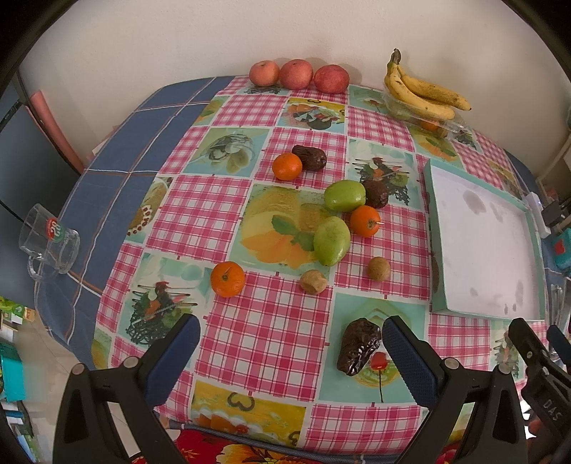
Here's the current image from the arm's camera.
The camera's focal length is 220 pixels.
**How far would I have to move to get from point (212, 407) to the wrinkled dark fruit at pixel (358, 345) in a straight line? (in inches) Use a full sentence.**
The vector from point (212, 407) to the wrinkled dark fruit at pixel (358, 345) has a length of 6.2 in.

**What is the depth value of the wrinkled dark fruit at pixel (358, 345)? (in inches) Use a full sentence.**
The wrinkled dark fruit at pixel (358, 345) lies at roughly 7.0 in from the camera.

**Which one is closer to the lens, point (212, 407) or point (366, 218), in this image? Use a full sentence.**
Checking point (212, 407) against point (366, 218), the one with less depth is point (212, 407).

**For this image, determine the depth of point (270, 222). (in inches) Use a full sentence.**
Point (270, 222) has a depth from the camera of 10.2 in.

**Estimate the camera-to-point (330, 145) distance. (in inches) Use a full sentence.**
In camera coordinates, point (330, 145) has a depth of 12.2 in.

